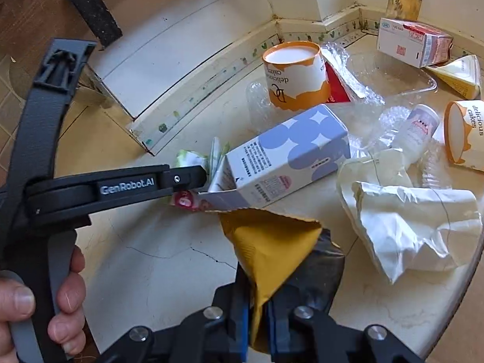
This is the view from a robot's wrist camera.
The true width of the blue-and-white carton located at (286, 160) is 1.9 inches.
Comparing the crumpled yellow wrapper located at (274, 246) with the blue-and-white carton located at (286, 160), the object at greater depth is the blue-and-white carton.
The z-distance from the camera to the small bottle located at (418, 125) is 5.4 inches.
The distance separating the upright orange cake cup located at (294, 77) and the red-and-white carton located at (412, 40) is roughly 5.0 inches.
